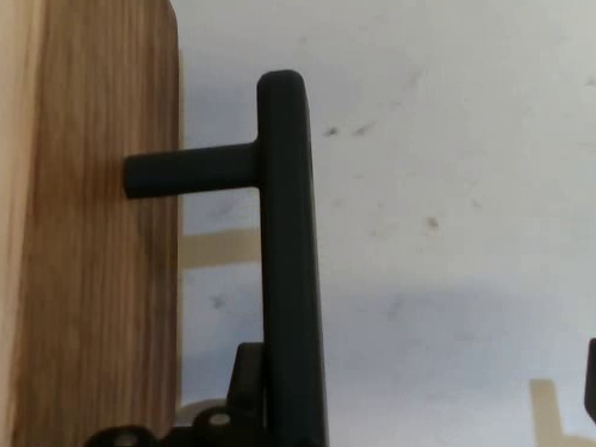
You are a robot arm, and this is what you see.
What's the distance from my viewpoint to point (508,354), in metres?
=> ~0.242 metres.
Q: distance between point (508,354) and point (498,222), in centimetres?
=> ~4.8 centimetres.
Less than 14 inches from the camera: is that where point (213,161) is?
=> Yes.
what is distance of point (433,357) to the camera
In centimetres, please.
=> ~24.6 centimetres.
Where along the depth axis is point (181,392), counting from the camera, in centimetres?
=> ~25.6 centimetres.
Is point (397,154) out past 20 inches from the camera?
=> No.
